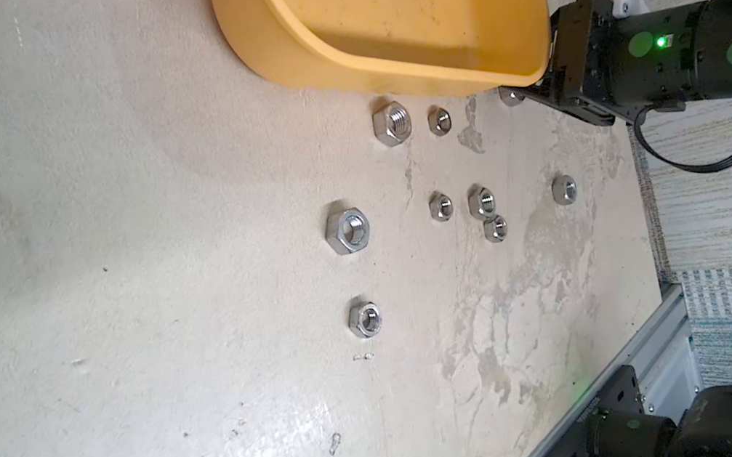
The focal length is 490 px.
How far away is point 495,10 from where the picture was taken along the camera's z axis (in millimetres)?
379

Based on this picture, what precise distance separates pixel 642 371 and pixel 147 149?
1.782 ft

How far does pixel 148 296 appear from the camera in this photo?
8.86 inches

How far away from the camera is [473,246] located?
1.222 feet

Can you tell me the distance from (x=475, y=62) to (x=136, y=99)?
0.837 feet

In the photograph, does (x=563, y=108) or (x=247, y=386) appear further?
(x=563, y=108)

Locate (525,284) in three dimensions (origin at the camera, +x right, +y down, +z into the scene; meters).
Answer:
(0.137, 0.045, 0.409)

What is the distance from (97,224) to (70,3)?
0.090m

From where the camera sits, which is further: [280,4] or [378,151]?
[378,151]

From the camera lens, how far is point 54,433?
0.644 ft

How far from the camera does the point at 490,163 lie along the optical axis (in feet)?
1.307

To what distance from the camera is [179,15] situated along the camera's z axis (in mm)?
252

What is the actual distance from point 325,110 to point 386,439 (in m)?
0.193

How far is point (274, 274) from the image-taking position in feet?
0.871

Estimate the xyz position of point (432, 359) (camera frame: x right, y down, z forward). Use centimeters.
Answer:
(4.7, 8.5, 33.1)

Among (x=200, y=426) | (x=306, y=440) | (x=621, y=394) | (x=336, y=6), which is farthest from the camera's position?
(x=621, y=394)

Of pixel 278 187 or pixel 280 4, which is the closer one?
pixel 280 4

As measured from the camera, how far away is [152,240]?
0.753 feet

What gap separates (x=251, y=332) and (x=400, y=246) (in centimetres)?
11.6

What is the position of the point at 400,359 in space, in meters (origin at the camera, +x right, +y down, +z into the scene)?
(0.023, 0.080, 0.313)

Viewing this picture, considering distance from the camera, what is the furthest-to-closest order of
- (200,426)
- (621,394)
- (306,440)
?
(621,394) → (306,440) → (200,426)

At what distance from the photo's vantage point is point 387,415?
0.300m

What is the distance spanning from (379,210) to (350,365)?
0.308 ft
